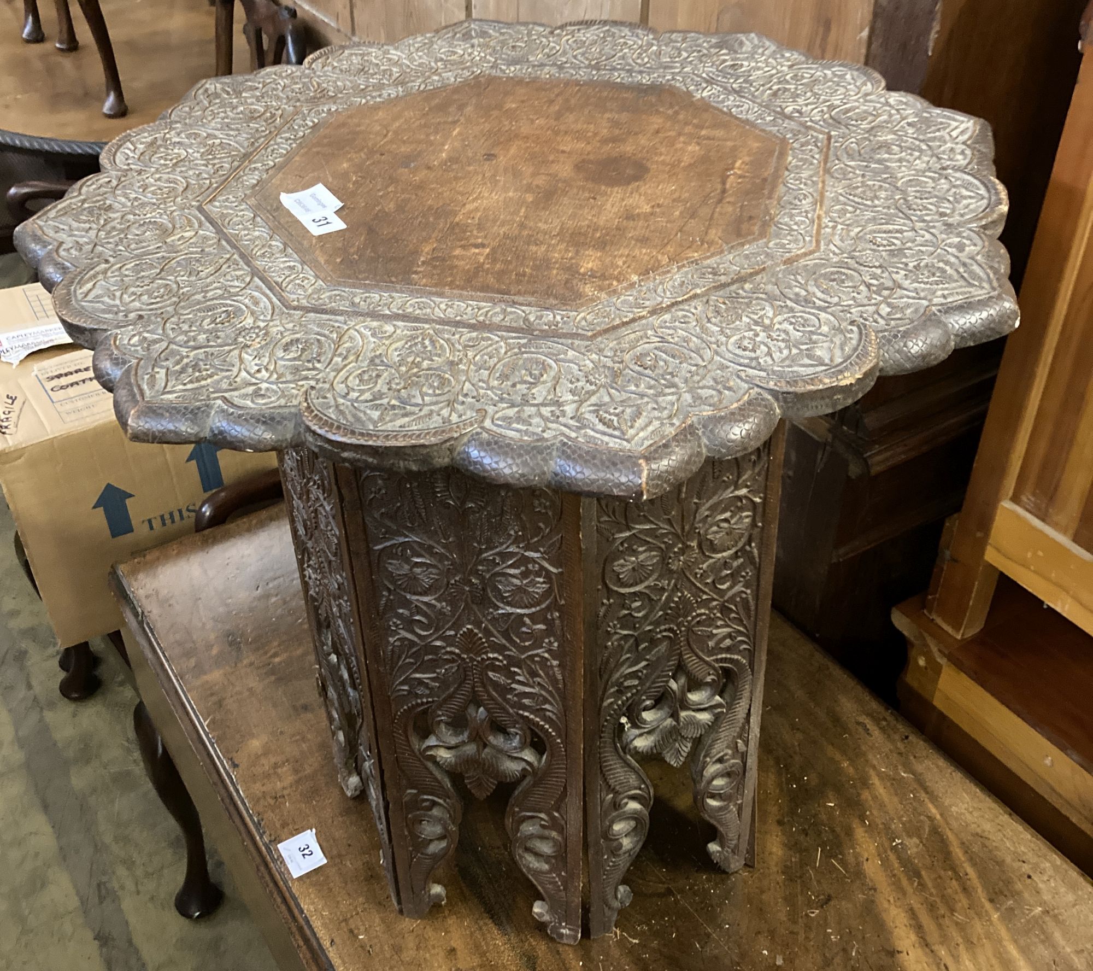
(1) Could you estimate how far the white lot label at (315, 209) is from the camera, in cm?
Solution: 105
